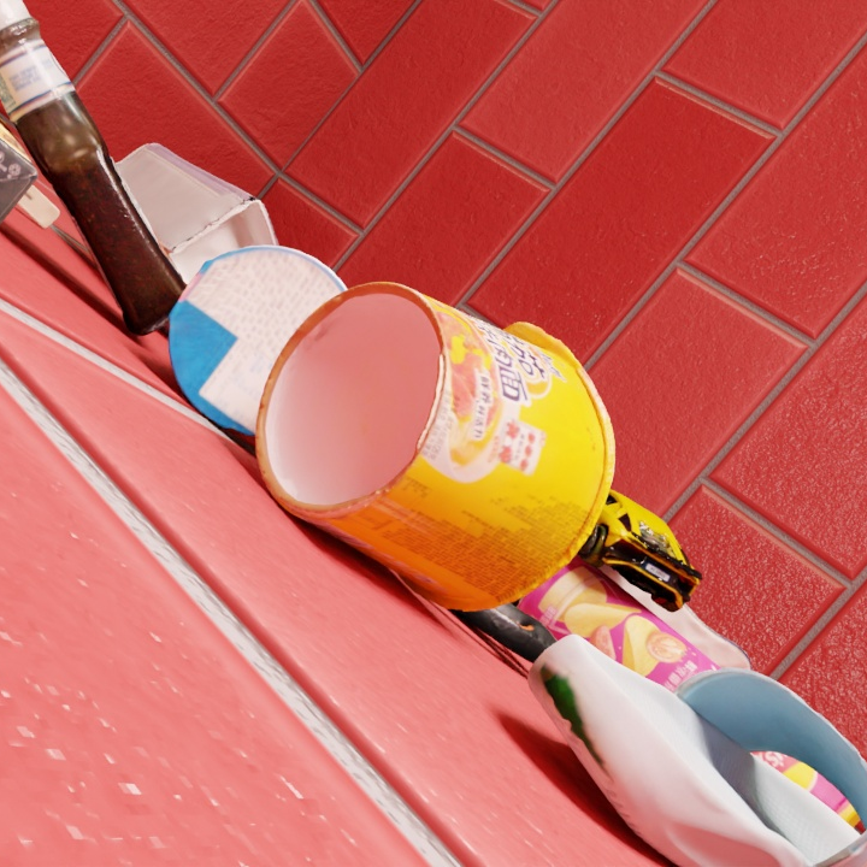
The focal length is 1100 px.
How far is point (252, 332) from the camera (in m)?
0.56
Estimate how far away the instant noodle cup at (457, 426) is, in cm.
50.3
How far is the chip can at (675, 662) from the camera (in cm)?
64.8
